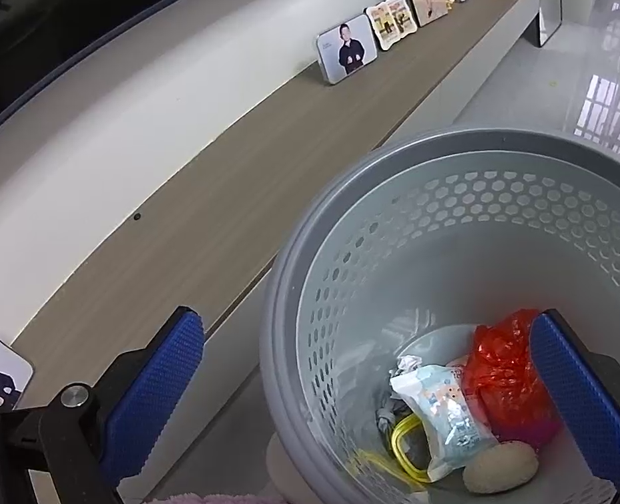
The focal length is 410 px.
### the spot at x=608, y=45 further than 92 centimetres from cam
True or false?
true

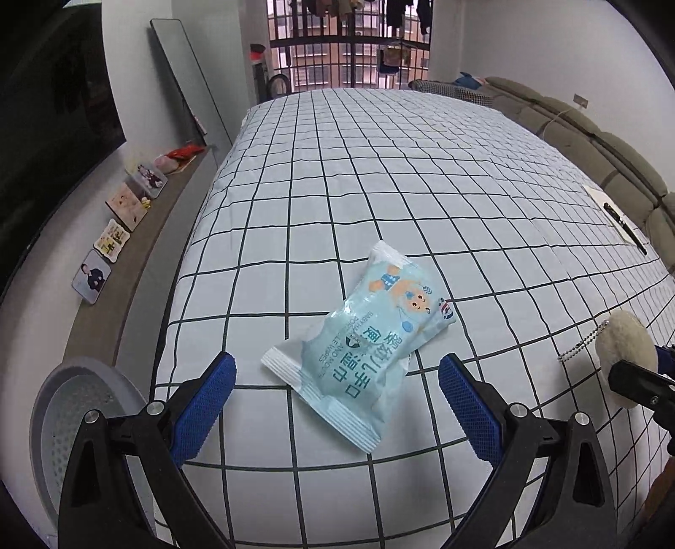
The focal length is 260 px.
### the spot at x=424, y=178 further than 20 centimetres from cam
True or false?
true

